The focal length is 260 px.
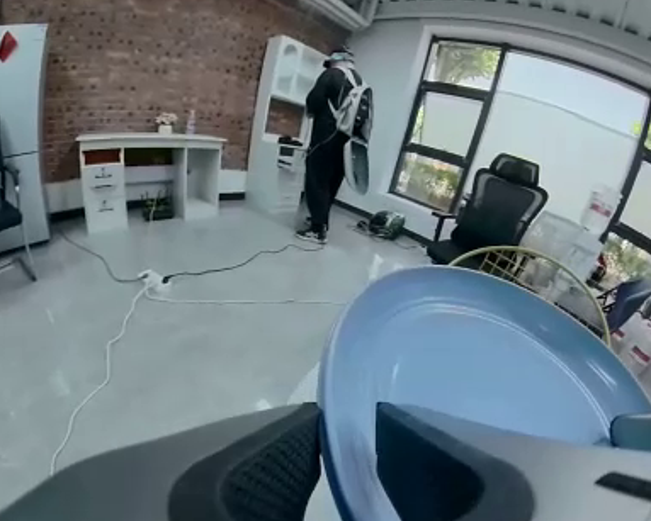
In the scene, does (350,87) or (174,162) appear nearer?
(350,87)

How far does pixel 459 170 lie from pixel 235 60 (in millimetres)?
2736

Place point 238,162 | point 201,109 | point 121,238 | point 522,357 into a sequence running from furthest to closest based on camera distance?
point 238,162 > point 201,109 > point 121,238 > point 522,357

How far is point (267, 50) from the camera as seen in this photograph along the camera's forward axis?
2.385m

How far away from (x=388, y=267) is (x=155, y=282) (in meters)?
1.667

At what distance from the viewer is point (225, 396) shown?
2.670ft

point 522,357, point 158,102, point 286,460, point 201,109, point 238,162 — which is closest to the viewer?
point 286,460

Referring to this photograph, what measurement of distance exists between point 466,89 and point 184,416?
3.661 metres

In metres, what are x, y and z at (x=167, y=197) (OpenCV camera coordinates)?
(-1.563, -0.636, 2.344)

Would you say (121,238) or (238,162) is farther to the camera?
(238,162)

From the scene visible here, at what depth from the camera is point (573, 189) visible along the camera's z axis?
74.71 inches

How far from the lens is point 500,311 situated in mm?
154

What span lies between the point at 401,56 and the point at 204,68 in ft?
7.290

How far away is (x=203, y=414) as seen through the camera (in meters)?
0.731

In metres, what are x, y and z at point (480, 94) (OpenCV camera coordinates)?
(1.682, -1.907, 2.340)

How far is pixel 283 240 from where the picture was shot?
2.165m

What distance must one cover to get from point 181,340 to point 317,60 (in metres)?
3.105

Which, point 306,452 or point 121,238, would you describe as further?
point 121,238

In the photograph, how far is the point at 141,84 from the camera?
5.947 feet

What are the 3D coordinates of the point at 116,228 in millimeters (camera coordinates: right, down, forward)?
(-1667, -280, 1772)

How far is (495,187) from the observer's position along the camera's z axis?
58.01 inches

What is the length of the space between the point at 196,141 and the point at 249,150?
3.110 feet

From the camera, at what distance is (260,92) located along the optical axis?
255.3cm
